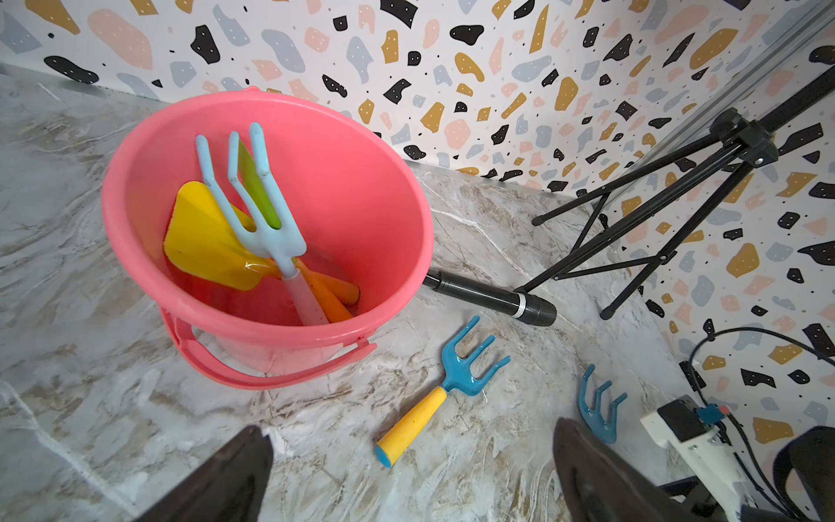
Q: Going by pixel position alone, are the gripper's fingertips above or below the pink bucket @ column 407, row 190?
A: below
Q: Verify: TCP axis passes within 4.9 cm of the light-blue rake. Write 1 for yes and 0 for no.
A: 0
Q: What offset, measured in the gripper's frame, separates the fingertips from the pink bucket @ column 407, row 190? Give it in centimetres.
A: 0.4 to the left, 3.0 up, 20.4 forward
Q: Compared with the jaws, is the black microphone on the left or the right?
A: right
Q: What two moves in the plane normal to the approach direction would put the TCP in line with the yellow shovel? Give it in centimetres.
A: 16.6 to the left, 0.1 up
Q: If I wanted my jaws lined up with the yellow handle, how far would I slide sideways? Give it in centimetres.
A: 2.5 to the right
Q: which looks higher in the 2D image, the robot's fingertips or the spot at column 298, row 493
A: the robot's fingertips
